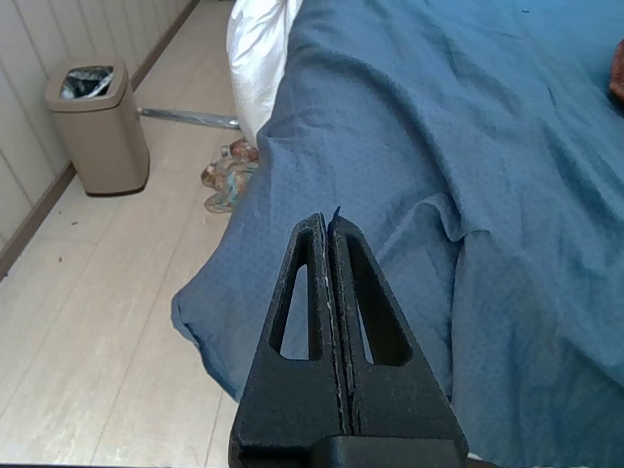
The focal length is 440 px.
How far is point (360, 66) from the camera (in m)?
0.45
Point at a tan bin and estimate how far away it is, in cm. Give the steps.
Pixel: (97, 120)
Opposite edges: (80, 60), (114, 194)
Apparent size = √((114 − 80)² + (194 − 60)²) = 138 px
Actual size ≈ 33.5 cm
Depth = focal length × actual size ÷ apparent size = 440 × 33.5 ÷ 138 = 106.8 cm
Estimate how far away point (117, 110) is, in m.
0.98
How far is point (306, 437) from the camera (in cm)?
6.9
